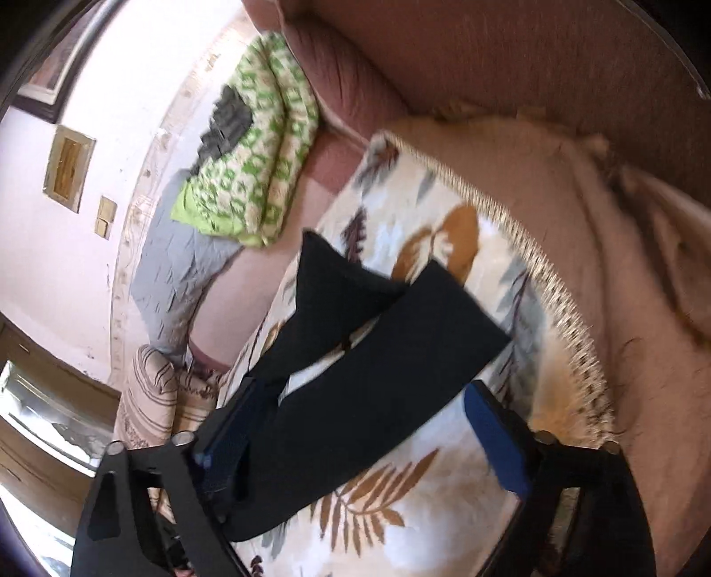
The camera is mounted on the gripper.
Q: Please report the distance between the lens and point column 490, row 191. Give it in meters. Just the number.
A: 0.204
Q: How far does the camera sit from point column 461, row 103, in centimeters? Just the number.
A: 27.3
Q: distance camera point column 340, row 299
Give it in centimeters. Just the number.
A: 23.8
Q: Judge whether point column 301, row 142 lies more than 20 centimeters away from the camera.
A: yes
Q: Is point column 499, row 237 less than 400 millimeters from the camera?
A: yes
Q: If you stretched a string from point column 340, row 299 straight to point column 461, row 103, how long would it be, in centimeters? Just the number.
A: 30.6
